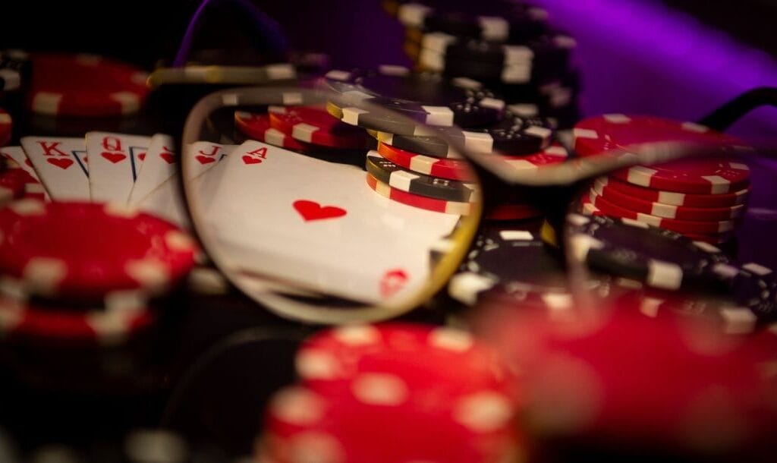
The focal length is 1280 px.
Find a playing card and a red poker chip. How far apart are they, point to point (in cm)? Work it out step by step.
Playing card: at (316, 225), depth ≈ 31.7 cm
Red poker chip: at (400, 358), depth ≈ 25.5 cm
Offset across the image ≈ 3.4 cm
Depth offset = 31.7 - 25.5 = 6.2 cm
Straight-line distance = √(offset across the image² + depth offset²) = √(3.4² + 6.2²) = 7.1 cm
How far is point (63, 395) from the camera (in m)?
0.25
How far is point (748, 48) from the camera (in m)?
0.37
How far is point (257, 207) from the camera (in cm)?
32.2
